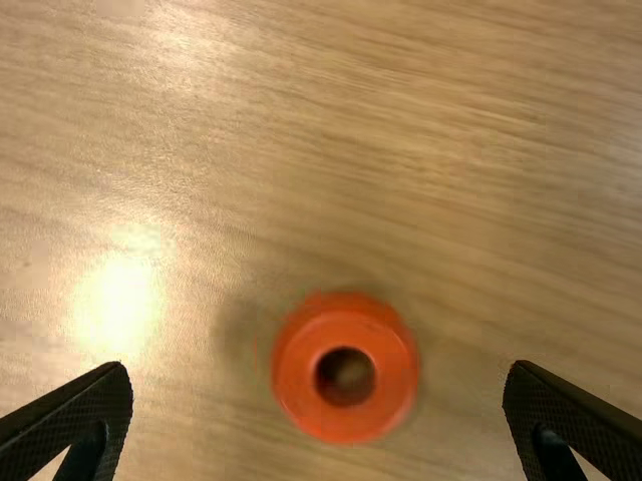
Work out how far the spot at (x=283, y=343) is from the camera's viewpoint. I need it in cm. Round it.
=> The depth is 11 cm.
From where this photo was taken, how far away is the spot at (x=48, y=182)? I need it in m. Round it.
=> It's about 0.12 m away.
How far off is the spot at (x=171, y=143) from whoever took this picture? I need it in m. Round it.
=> Looks like 0.12 m.
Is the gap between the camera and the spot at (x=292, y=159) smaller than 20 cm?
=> yes
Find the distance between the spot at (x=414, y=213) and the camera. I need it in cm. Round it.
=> 12 cm from the camera.
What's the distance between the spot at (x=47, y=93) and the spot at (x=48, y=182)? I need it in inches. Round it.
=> Approximately 1 in.
